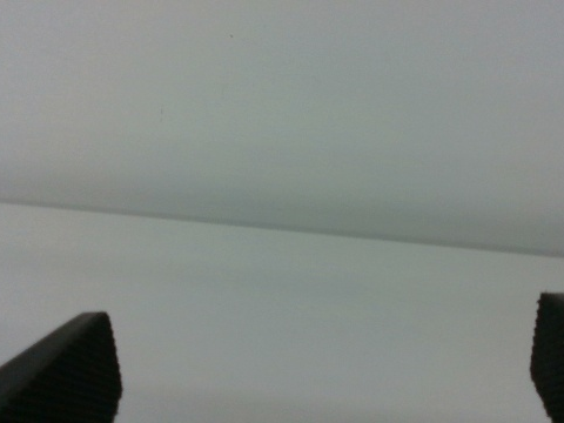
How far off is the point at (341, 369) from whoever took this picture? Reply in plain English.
The range from the camera to the point at (341, 369) is 39.9 cm.
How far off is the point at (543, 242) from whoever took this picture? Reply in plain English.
The range from the camera to the point at (543, 242) is 63.3 cm.
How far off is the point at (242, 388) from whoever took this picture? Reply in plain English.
The range from the camera to the point at (242, 388) is 37.6 cm.
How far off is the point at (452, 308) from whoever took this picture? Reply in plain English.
The range from the camera to the point at (452, 308) is 48.0 cm.
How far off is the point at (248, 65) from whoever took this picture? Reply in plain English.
The range from the camera to the point at (248, 65) is 58.4 cm.
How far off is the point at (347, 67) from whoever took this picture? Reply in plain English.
The range from the camera to the point at (347, 67) is 57.3 cm.
